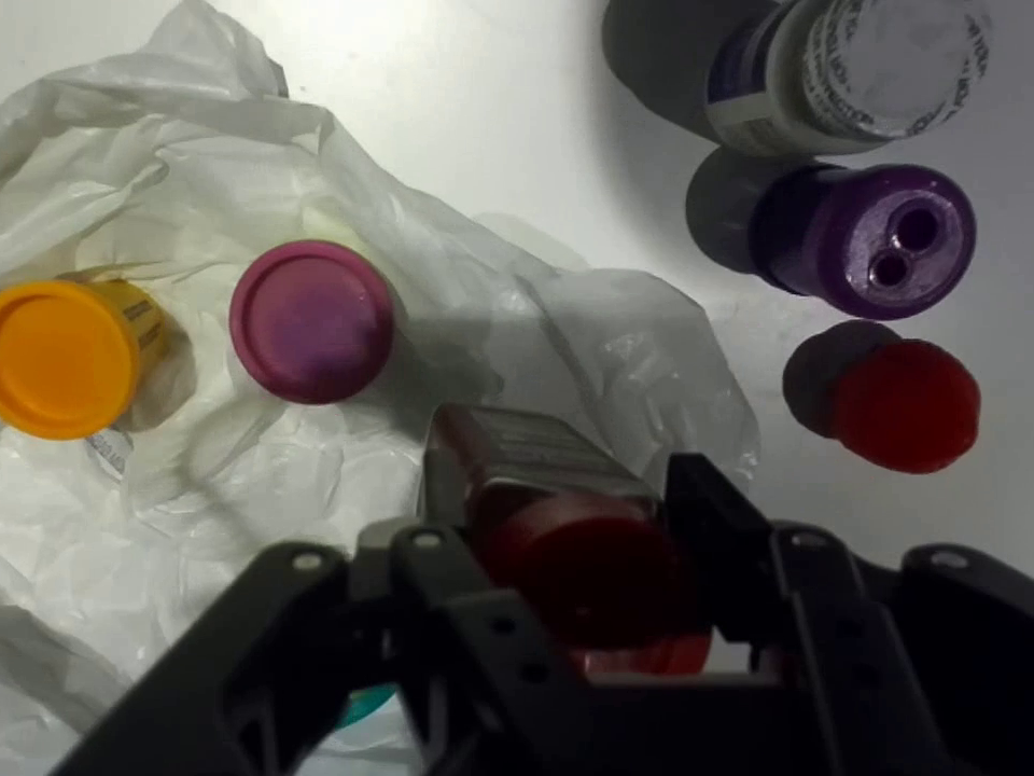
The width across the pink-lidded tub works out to 0.050 m.
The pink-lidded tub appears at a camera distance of 0.245 m.
